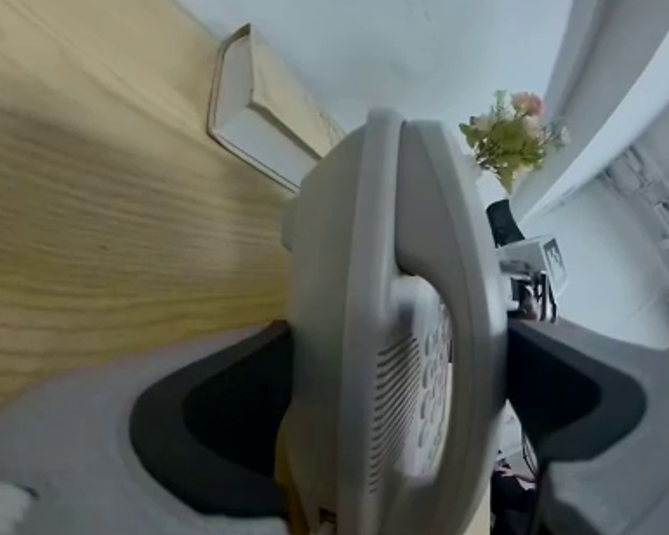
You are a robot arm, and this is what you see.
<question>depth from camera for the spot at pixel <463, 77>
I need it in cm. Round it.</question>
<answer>37 centimeters</answer>
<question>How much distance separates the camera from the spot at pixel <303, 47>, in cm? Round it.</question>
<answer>26 centimeters</answer>
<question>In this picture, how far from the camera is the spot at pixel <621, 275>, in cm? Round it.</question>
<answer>198 centimeters</answer>
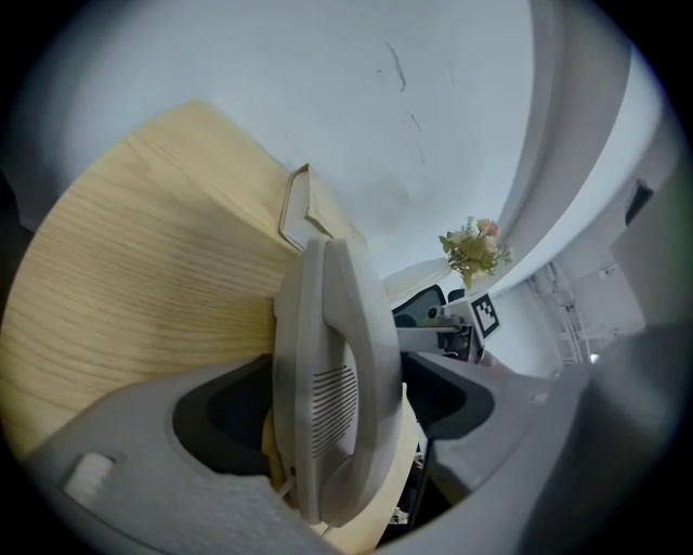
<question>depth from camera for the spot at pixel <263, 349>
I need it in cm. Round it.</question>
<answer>12 centimeters</answer>
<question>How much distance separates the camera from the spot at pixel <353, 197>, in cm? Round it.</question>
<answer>35 centimeters</answer>
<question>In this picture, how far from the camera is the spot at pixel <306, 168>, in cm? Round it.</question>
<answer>23 centimeters</answer>
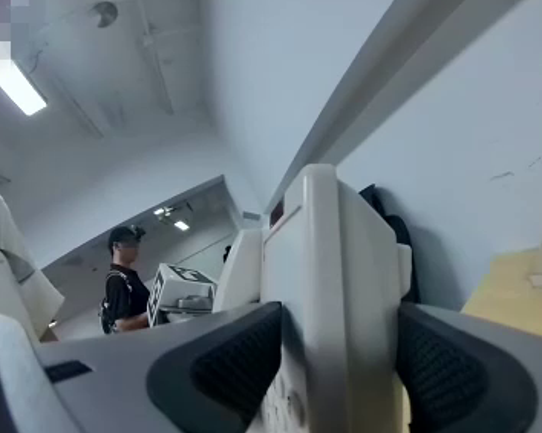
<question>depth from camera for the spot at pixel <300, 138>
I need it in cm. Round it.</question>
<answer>107 centimeters</answer>
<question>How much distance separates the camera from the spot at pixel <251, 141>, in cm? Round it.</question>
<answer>188 centimeters</answer>
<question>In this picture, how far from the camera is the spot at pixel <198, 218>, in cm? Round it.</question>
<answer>592 centimeters</answer>
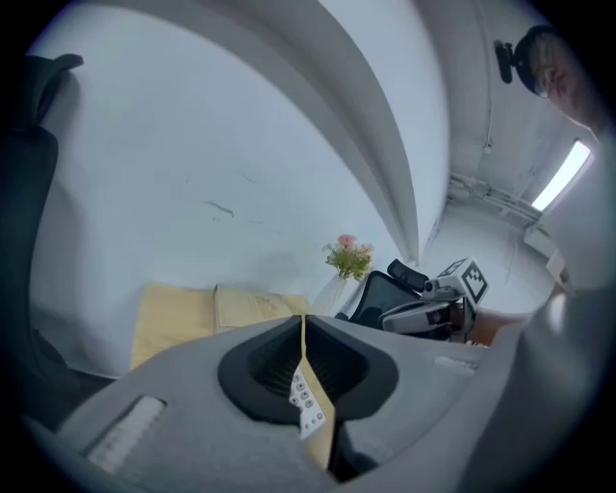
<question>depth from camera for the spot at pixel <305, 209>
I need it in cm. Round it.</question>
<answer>49 centimeters</answer>
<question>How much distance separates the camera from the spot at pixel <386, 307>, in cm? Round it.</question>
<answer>96 centimeters</answer>
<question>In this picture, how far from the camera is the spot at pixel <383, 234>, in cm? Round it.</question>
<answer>100 centimeters</answer>
